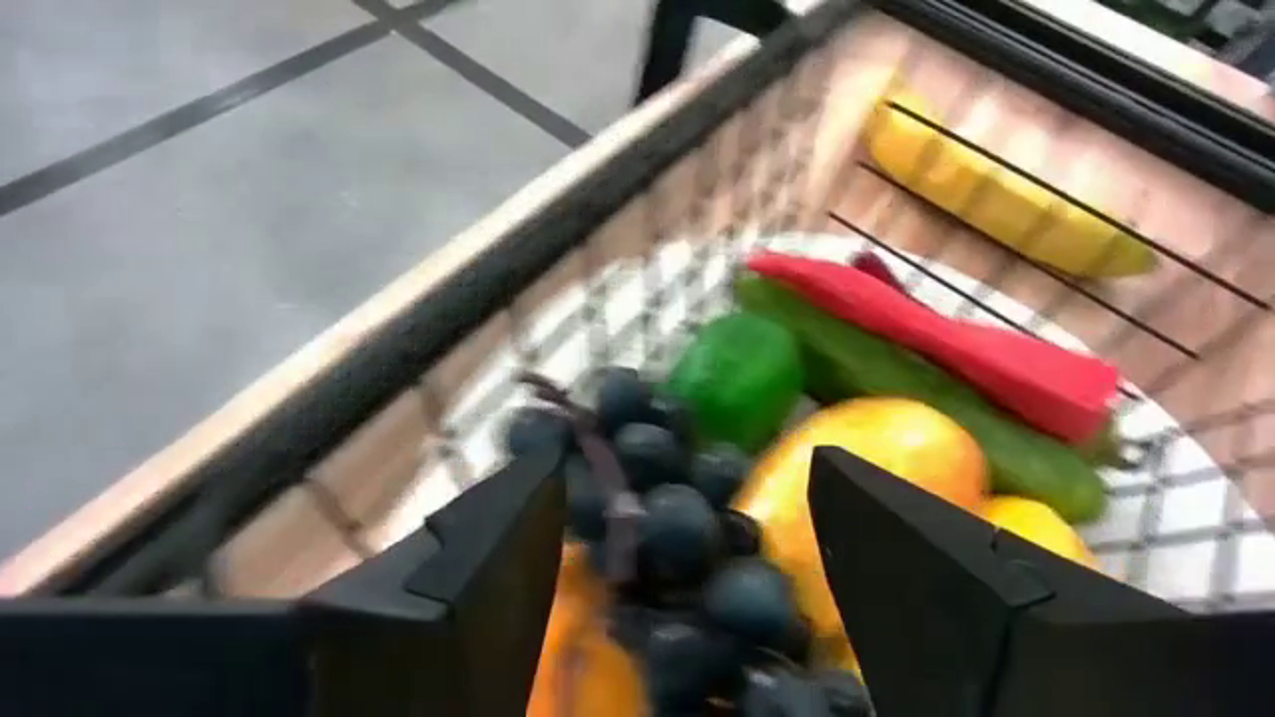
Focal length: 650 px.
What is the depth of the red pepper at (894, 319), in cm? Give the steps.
True size ≈ 14.8 cm
Endpoints: (749, 257), (1108, 411)
Size in pixels = √((1108 − 749)² + (411 − 257)²) = 391 px
Depth = focal length × true size ÷ size in pixels = 650 × 14.8 ÷ 391 = 24.6 cm
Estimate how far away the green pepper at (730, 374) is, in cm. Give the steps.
True size ≈ 4.4 cm
Endpoints: (688, 347), (788, 413)
Size in pixels = √((788 − 688)² + (413 − 347)²) = 120 px
Depth = focal length × true size ÷ size in pixels = 650 × 4.4 ÷ 120 = 23.8 cm
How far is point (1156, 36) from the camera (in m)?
0.517
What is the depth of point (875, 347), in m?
0.252
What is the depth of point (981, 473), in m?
0.215
